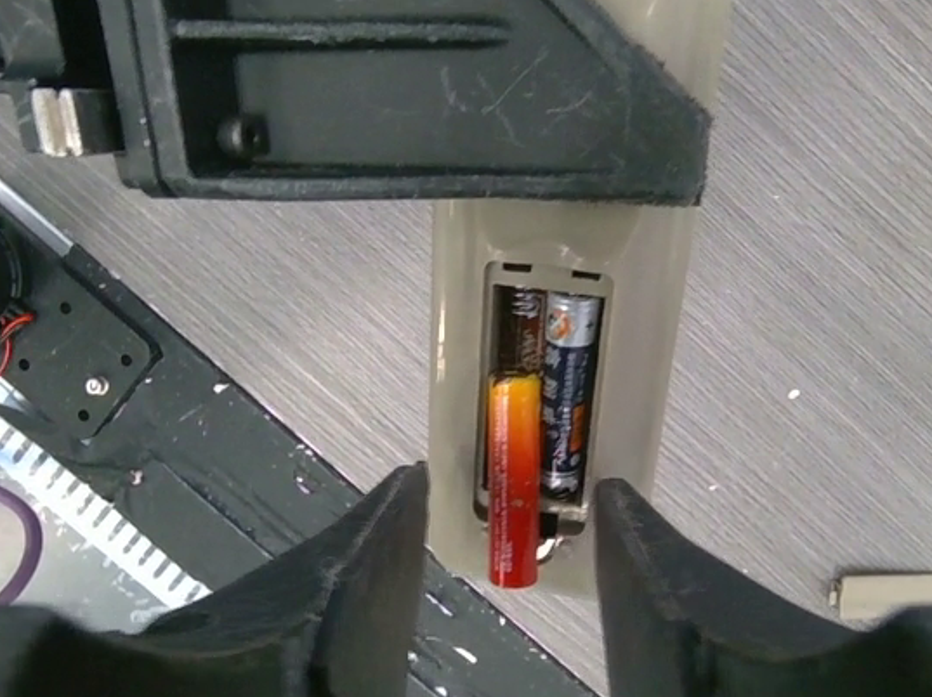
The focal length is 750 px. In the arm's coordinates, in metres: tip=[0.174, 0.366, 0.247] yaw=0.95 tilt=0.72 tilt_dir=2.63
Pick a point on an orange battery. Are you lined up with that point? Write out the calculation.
Orange battery: at (516, 436)
Going straight down, the gripper lands at: (507, 487)
Gap right in the image ≈ 0.001 m
Gap up in the image ≈ 0.011 m
Image right, in the arm's axes = (cos(yaw), sin(yaw)) = (cos(0.95), sin(0.95)) = (0.582, 0.813)
Image up, in the arm's axes = (-sin(yaw), cos(yaw)) = (-0.813, 0.582)
Move = gap right × image right + gap up × image up = 0.001 × (0.582, 0.813) + 0.011 × (-0.813, 0.582) = (-0.008, 0.007) m
Target = tip + move = (0.174, 0.366) + (-0.008, 0.007) = (0.166, 0.373) m
Distance to move = √((-0.008)² + 0.007²) = 0.011 m
Lined up (within 0.02 m)? 0.011 < 0.02, so yes
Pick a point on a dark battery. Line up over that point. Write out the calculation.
Dark battery: at (516, 300)
Going straight down, the gripper lands at: (507, 487)
Gap right in the image ≈ 0.001 m
Gap up in the image ≈ 0.036 m
Image right, in the arm's axes = (cos(yaw), sin(yaw)) = (cos(0.95), sin(0.95)) = (0.582, 0.813)
Image up, in the arm's axes = (-sin(yaw), cos(yaw)) = (-0.813, 0.582)
Move = gap right × image right + gap up × image up = 0.001 × (0.582, 0.813) + 0.036 × (-0.813, 0.582) = (-0.029, 0.022) m
Target = tip + move = (0.174, 0.366) + (-0.029, 0.022) = (0.145, 0.388) m
Distance to move = √((-0.029)² + 0.022²) = 0.036 m
Lined up before the move (within 0.02 m)? 0.036 ≥ 0.02, so no
